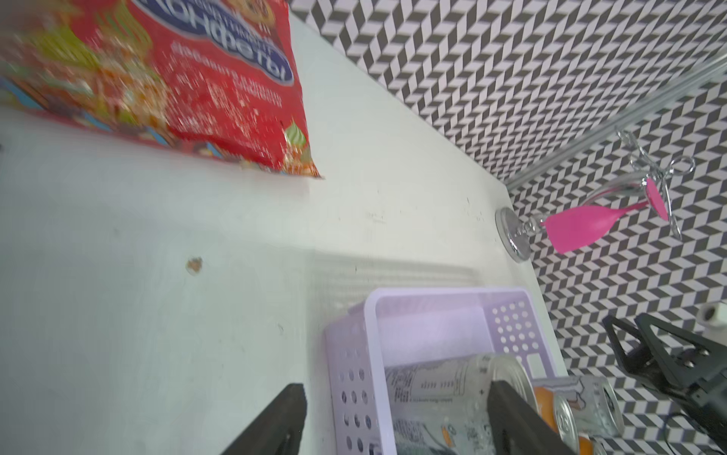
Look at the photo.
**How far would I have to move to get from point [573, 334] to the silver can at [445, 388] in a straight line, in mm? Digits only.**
734

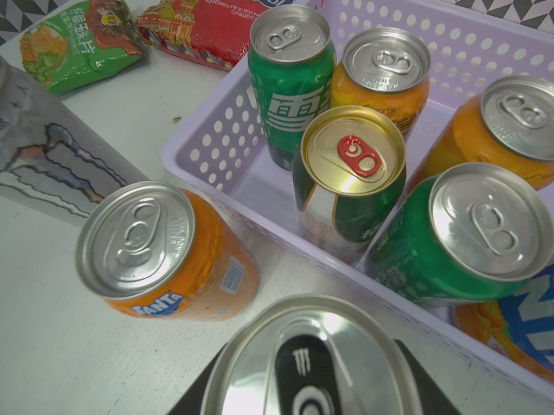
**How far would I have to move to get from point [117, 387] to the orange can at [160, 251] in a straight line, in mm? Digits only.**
156

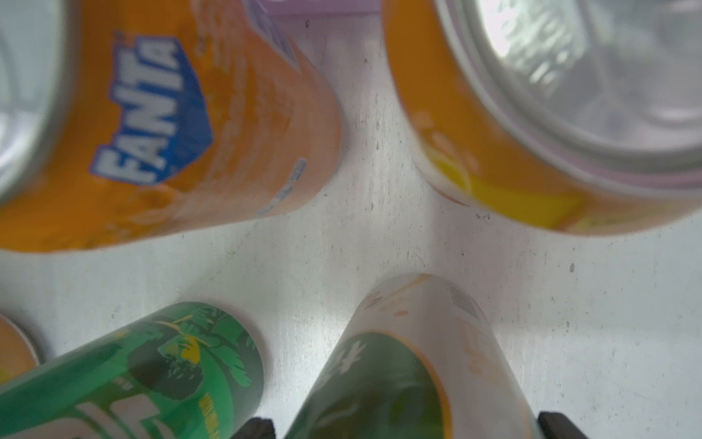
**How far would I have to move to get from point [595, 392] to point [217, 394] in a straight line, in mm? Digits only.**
163

